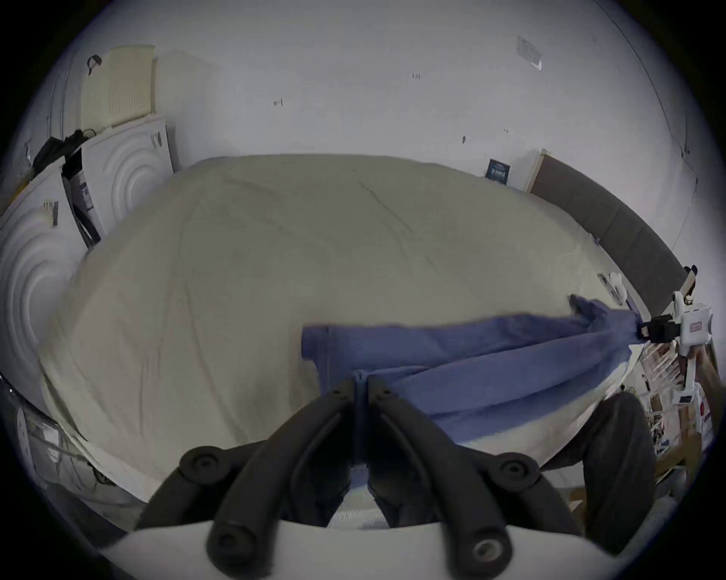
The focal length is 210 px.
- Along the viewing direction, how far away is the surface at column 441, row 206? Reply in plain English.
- Looking through the camera, the surface at column 441, row 206 is about 48.9 centimetres away.
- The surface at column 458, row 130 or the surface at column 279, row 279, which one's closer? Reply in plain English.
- Comparing how far the surface at column 279, row 279 and the surface at column 458, row 130 are from the camera, the nearer is the surface at column 279, row 279.
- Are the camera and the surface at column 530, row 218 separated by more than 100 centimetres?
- no
